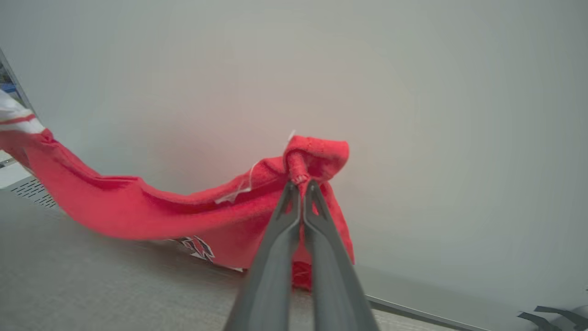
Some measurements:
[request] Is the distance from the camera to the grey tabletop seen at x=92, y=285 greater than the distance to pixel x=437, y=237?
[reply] nope
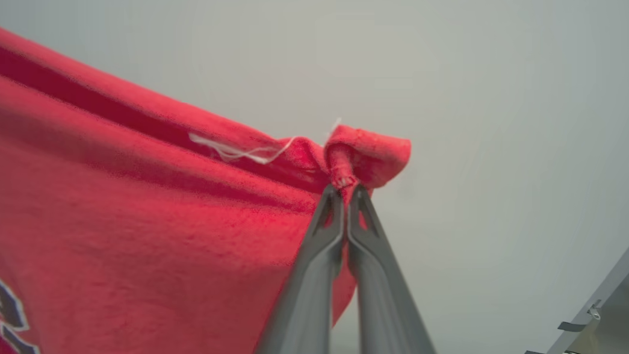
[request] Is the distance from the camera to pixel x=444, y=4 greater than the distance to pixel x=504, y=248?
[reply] nope
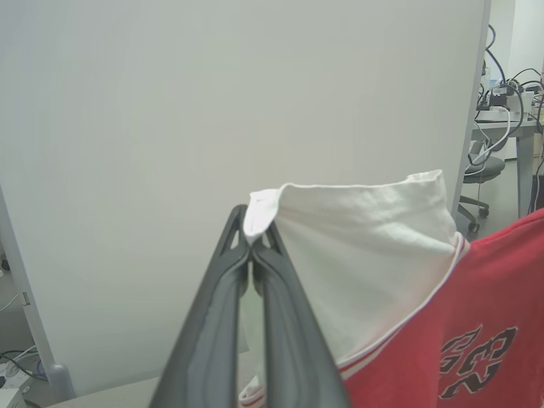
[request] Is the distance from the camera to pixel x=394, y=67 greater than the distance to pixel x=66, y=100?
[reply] yep
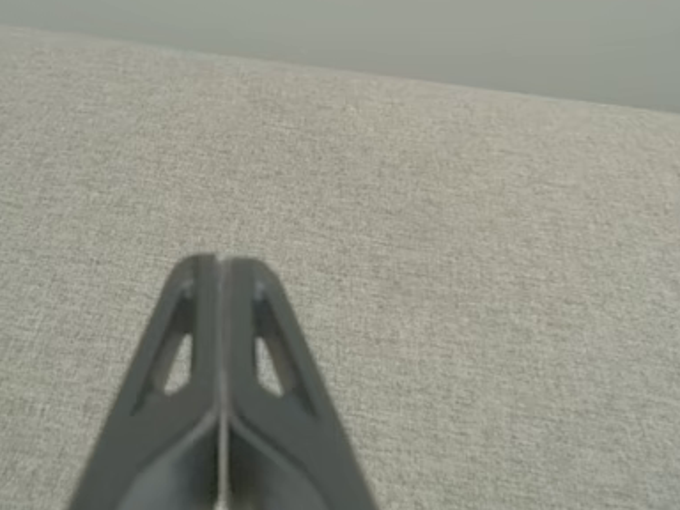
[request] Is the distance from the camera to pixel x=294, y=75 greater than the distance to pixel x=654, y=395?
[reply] yep
